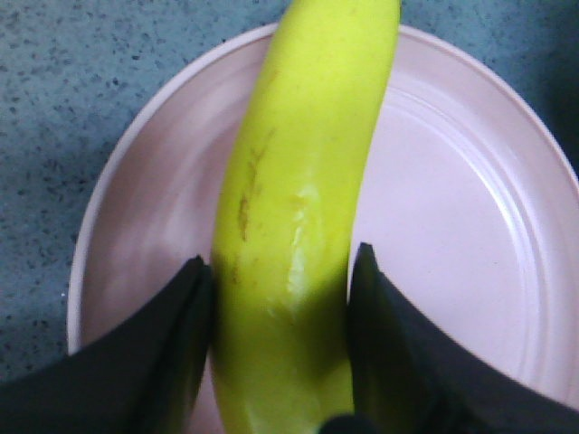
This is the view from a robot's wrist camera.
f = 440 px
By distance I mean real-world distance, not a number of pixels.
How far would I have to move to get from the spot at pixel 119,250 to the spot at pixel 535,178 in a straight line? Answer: Approx. 16.7 cm.
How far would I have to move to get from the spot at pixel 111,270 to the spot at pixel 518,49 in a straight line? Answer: Approx. 21.7 cm.
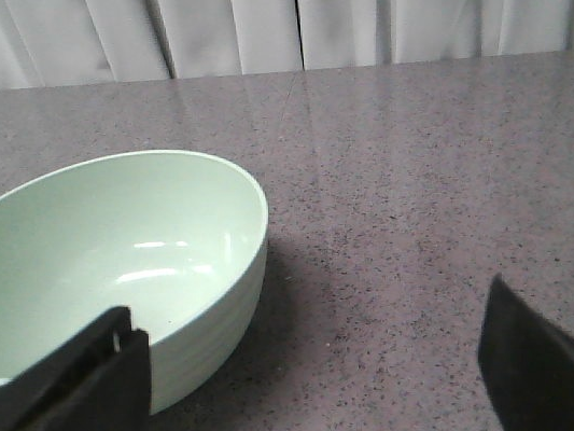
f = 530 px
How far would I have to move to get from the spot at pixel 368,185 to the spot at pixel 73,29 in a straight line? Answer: Approx. 51.8 cm.
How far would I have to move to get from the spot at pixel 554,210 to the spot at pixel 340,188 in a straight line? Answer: Approx. 18.3 cm.
